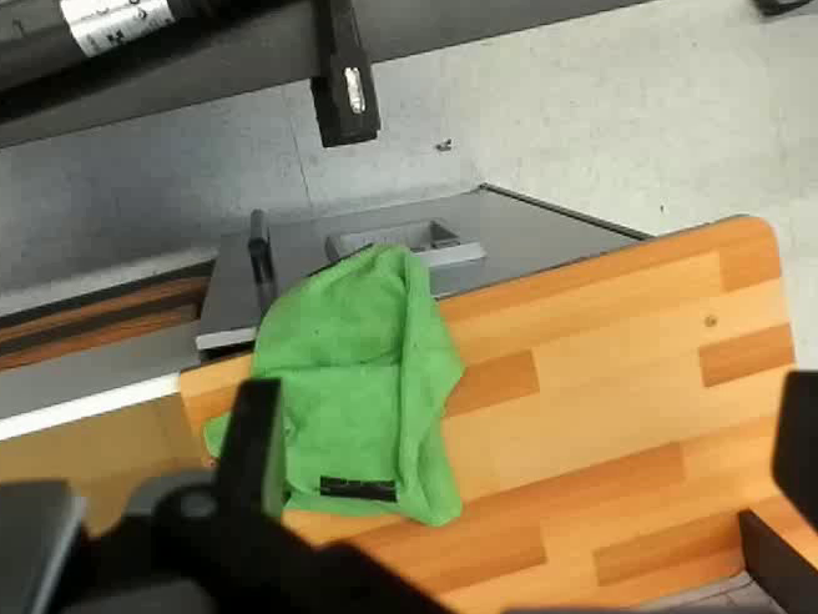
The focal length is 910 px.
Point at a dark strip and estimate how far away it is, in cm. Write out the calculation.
Location: (359, 488)
Edge pixels: (319, 487), (397, 492)
Size in the image = √((397 - 319)² + (492 - 487)²) = 78 px
Physical size ≈ 4.9 cm
Depth = focal length × physical size / size in the image = 910 × 4.9 / 78 = 57.2 cm
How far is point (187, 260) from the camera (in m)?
1.104
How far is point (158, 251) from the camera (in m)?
1.098
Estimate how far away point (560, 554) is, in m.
0.615
